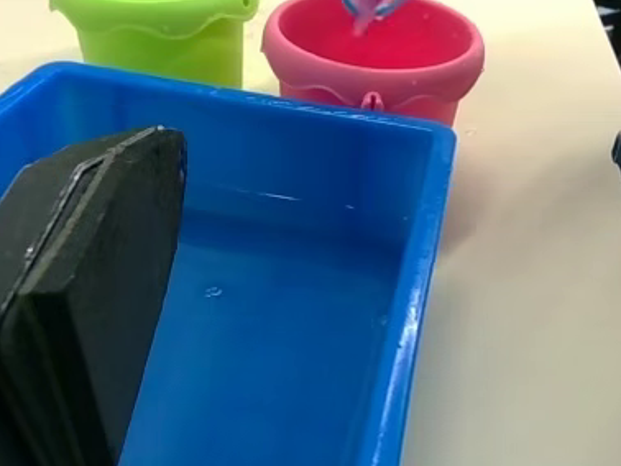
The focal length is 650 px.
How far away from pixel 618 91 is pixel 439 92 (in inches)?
8.26

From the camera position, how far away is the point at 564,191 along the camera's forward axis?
0.36 m

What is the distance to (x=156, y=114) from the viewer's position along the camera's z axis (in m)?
0.30

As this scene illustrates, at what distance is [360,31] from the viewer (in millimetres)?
354

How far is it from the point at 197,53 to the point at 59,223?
0.30 metres

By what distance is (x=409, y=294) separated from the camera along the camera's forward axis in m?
0.20

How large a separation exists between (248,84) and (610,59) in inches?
11.06

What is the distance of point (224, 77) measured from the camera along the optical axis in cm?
37.1

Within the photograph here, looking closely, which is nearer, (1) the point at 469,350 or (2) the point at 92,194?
(2) the point at 92,194

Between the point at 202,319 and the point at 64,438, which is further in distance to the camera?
the point at 202,319

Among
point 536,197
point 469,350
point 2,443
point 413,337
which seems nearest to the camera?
point 2,443

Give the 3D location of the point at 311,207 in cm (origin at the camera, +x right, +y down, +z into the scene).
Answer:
(0.1, -1.2, 30.3)

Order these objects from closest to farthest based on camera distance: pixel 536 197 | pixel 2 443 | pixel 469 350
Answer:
pixel 2 443 < pixel 469 350 < pixel 536 197

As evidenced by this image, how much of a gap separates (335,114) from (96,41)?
0.15 m

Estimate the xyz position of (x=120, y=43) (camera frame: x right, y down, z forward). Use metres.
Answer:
(-0.098, -0.099, 0.338)

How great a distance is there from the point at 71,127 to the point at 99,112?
1.6 cm

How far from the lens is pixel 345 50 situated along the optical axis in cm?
36.1

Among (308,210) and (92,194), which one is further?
(308,210)

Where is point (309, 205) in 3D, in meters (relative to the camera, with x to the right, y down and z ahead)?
(0.000, -0.013, 0.302)

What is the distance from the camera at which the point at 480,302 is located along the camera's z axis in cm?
29.3

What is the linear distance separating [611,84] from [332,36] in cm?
21.8

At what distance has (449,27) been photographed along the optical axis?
32.8cm

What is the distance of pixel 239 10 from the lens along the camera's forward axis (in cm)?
34.5
